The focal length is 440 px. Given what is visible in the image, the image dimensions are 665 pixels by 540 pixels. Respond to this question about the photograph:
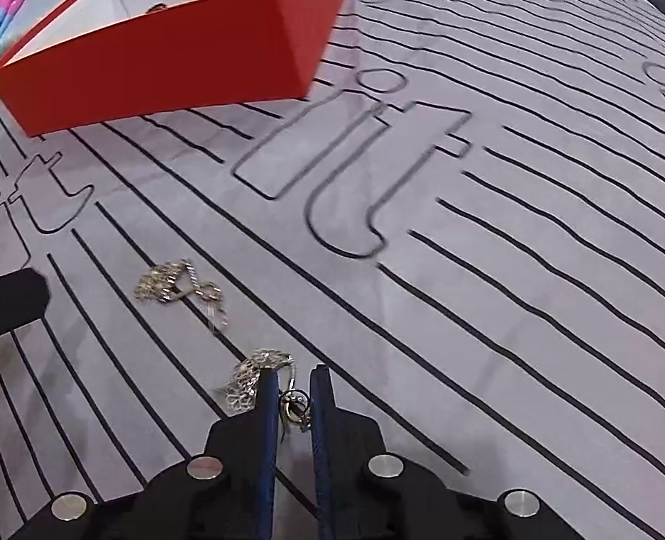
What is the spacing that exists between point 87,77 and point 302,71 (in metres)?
0.13

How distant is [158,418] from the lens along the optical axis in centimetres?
13.8

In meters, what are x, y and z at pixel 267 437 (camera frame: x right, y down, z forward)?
(-0.014, 0.036, 0.090)

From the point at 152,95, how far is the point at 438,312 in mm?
197

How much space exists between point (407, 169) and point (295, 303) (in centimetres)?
7.3

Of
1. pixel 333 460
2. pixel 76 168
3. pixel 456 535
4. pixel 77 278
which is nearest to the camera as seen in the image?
pixel 456 535

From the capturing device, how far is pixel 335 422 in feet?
0.32

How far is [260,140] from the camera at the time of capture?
202 millimetres

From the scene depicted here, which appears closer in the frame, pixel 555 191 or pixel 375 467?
pixel 375 467

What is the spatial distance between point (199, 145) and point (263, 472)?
0.17 meters

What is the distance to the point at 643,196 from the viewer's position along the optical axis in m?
0.15

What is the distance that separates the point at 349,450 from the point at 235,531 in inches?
1.22

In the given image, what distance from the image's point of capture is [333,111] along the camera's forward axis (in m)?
0.20

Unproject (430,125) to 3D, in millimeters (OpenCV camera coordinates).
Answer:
(45, -65, 190)

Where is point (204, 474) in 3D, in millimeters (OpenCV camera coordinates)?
(-23, 38, 73)

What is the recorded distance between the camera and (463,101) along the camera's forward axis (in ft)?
0.65

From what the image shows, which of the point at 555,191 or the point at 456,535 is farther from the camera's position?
the point at 555,191

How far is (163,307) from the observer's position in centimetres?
16.2

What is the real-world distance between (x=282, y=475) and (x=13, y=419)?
0.12 m

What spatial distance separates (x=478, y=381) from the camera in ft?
0.42

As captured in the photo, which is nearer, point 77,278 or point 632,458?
point 632,458

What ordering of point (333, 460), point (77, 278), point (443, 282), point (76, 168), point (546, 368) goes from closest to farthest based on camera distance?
point (333, 460)
point (546, 368)
point (443, 282)
point (77, 278)
point (76, 168)

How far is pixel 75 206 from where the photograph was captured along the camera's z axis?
0.21 meters
